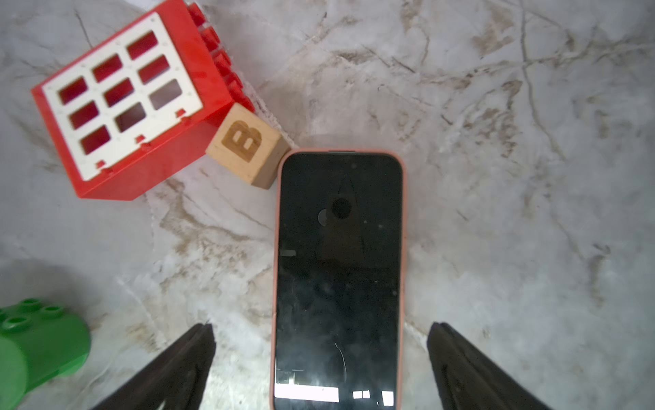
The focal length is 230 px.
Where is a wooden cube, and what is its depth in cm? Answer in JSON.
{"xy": [249, 147], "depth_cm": 11.7}
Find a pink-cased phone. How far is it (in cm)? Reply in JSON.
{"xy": [399, 387], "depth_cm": 12.6}
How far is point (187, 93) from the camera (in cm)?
11.6
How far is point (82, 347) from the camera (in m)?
0.145
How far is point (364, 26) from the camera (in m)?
0.144
